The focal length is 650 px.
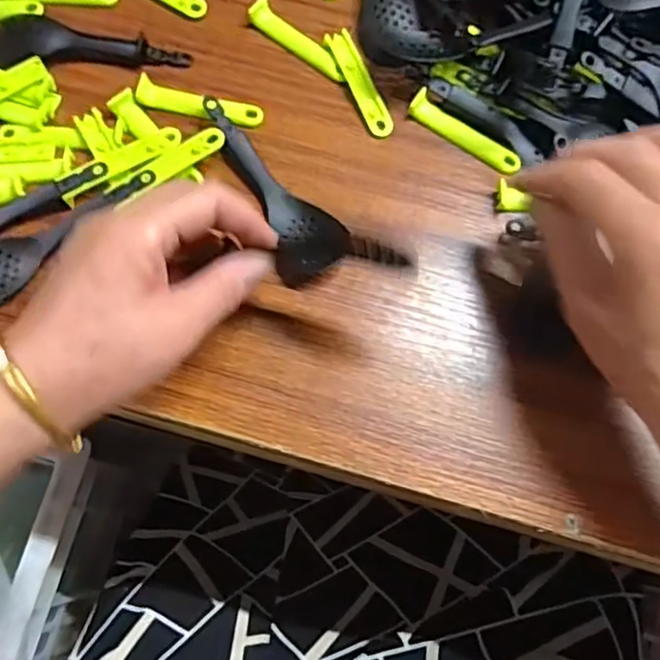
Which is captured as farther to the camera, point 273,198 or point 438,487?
point 273,198

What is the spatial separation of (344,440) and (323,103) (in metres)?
0.214

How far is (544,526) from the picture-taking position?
0.340m

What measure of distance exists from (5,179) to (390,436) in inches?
10.59

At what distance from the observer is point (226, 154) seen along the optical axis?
1.287ft

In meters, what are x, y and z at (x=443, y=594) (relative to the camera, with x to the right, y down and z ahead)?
(0.095, 0.223, 0.543)

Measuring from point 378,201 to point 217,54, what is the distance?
0.478ft

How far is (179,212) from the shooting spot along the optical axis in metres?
0.296

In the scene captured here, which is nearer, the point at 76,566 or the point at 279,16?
the point at 279,16

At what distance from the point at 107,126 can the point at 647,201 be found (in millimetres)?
300

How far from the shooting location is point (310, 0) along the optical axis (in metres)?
0.438

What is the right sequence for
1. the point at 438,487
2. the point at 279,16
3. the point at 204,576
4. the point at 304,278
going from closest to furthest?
1. the point at 438,487
2. the point at 304,278
3. the point at 279,16
4. the point at 204,576

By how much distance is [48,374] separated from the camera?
0.265 m

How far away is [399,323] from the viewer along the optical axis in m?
0.371

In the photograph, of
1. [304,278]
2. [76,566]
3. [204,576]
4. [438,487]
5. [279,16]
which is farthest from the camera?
[76,566]

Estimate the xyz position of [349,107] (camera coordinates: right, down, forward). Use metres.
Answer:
(0.013, -0.140, 0.414)

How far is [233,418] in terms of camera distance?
1.155 feet

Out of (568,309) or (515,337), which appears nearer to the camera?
(568,309)

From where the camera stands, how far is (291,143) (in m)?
0.404

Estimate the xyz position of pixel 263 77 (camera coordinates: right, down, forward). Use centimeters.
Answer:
(-4.2, -16.1, 42.1)

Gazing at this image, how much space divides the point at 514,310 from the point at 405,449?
10.2cm

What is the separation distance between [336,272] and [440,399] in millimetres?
94

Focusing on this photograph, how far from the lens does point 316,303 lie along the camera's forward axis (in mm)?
374
